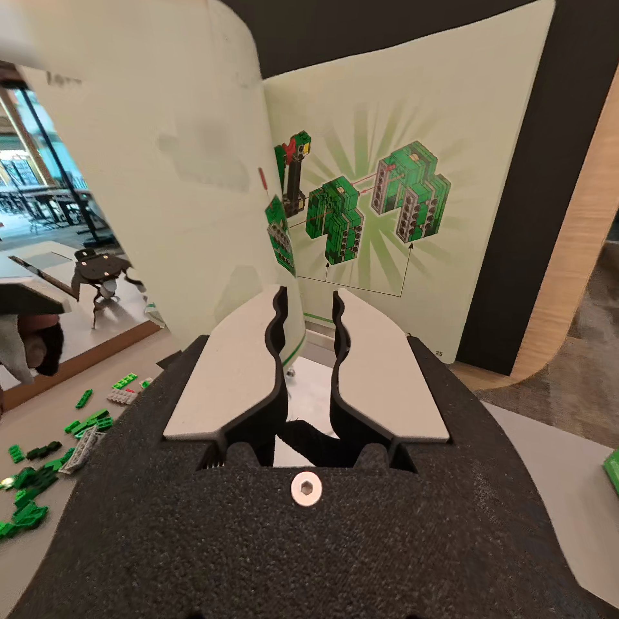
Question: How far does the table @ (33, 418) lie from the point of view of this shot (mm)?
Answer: The table @ (33, 418) lies at roughly 363 mm from the camera.

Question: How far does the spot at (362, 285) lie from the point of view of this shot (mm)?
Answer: The spot at (362, 285) lies at roughly 182 mm from the camera.

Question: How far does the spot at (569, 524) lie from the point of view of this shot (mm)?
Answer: The spot at (569, 524) lies at roughly 222 mm from the camera.

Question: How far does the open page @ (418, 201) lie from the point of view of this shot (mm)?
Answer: The open page @ (418, 201) lies at roughly 155 mm from the camera.

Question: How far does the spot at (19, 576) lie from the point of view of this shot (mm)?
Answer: The spot at (19, 576) lies at roughly 221 mm from the camera.

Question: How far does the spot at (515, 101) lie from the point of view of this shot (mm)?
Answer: The spot at (515, 101) lies at roughly 126 mm from the camera.

